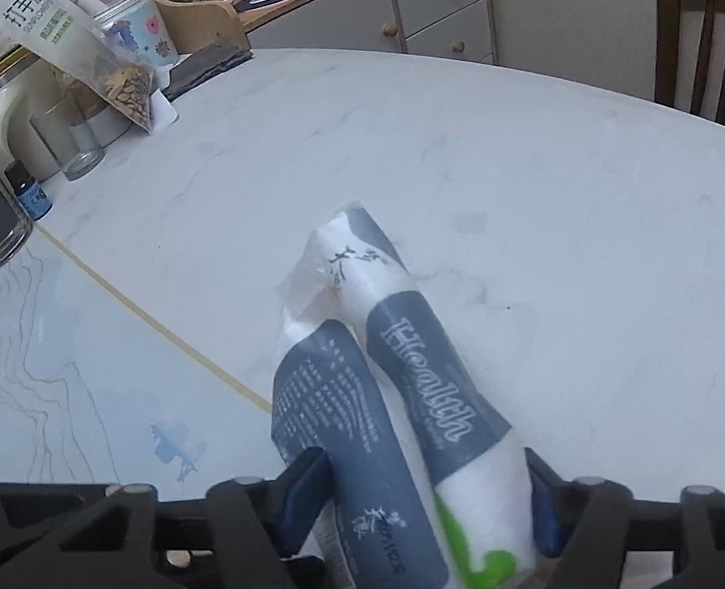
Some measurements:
Q: What distance is point x=252, y=189 from the camera at? Measure in m.
A: 0.329
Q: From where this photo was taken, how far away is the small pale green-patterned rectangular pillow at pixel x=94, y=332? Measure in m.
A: Not in frame
Q: i need the depth for the worktop at pixel x=638, y=258
Measure in m.
A: 0.211
Q: please estimate depth for point x=231, y=336
Measure in m.
A: 0.242
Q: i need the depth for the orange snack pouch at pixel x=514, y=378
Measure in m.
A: No orange snack pouch visible
